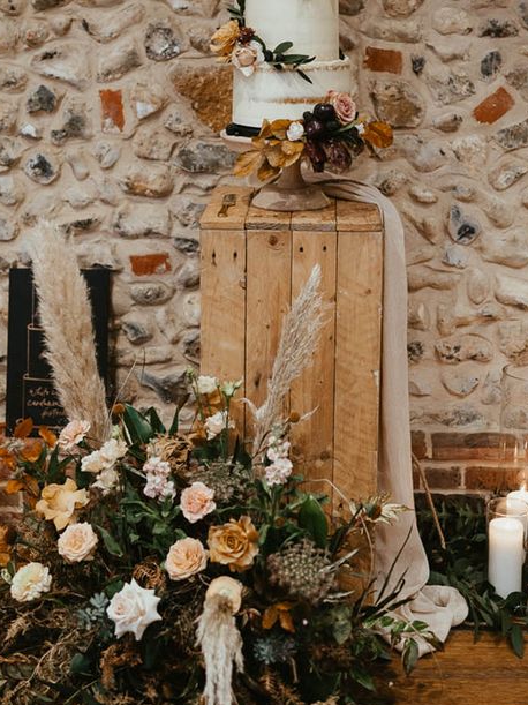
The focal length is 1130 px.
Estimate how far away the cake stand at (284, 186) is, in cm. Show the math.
Opposite edges: (226, 144), (326, 195)
True size ≈ 26.9 cm
Size in the image = √((326 − 226)² + (195 − 144)²) = 112 px
Distance from the camera = focal length × true size ÷ size in the image = 1130 × 26.9 ÷ 112 = 271.4 cm
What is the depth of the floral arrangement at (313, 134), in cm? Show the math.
Opposite edges: (237, 175), (375, 119)
True size ≈ 34.2 cm
Size in the image = √((375 − 237)² + (175 − 119)²) = 149 px
Distance from the camera = focal length × true size ÷ size in the image = 1130 × 34.2 ÷ 149 = 259.4 cm
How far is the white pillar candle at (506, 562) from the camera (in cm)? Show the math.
Opposite edges: (506, 516), (506, 598)
True size ≈ 21.1 cm
Size in the image = 598 − 516 = 82 px
Distance from the camera = focal length × true size ÷ size in the image = 1130 × 21.1 ÷ 82 = 290.8 cm
